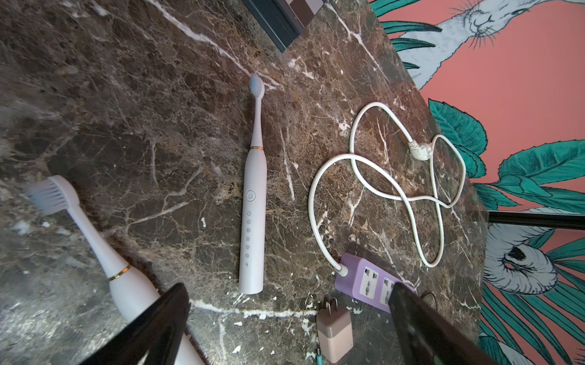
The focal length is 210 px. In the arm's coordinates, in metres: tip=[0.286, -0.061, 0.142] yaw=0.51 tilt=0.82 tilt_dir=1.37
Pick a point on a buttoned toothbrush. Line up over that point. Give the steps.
Buttoned toothbrush: at (253, 221)
Spot straight below the gripper: (211, 245)
Offset right in the image: about 0.033 m
Offset up in the image: about 0.022 m
Image right, in the arm's axes = (cos(yaw), sin(yaw)) = (cos(0.51), sin(0.51)) = (0.873, 0.488)
Image up, in the arm's axes = (-sin(yaw), cos(yaw)) = (-0.488, 0.873)
Move = offset right * image right + offset up * image up = 0.033 * (0.873, 0.488) + 0.022 * (-0.488, 0.873) = (0.018, 0.035) m
New position = tip + move = (0.286, -0.061) + (0.018, 0.035) = (0.304, -0.026) m
Distance to move = sqrt(0.018^2 + 0.035^2) = 0.039 m
Lined up before the move (within 0.02 m)? 0.039 >= 0.02, so no
